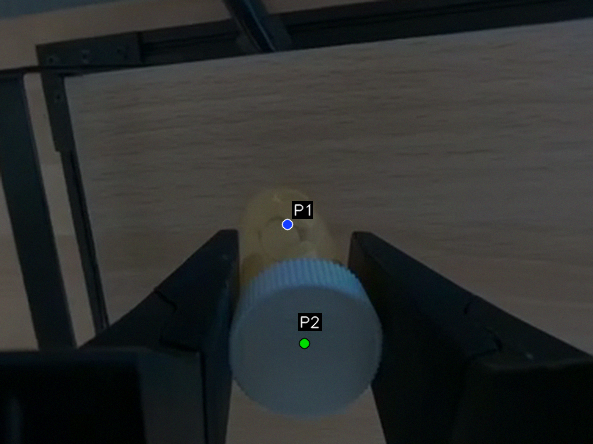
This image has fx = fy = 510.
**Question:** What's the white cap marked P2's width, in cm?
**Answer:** 2.3 centimeters

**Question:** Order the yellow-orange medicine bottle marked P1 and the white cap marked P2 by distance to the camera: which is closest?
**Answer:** the white cap

